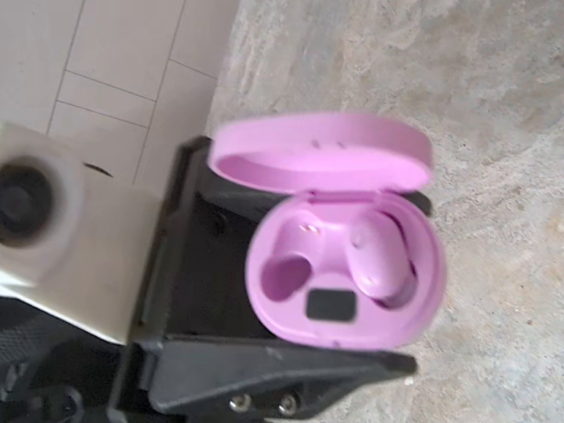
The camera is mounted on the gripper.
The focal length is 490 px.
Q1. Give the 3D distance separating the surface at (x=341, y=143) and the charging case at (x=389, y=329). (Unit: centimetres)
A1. 4.8 centimetres

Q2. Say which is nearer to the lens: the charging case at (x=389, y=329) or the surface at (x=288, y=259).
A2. The charging case at (x=389, y=329)

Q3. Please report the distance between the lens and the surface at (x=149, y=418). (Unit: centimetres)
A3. 17.8 centimetres

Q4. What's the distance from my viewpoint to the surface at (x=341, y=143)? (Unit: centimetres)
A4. 10.7 centimetres

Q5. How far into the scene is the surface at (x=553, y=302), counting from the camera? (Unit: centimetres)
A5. 33.7 centimetres

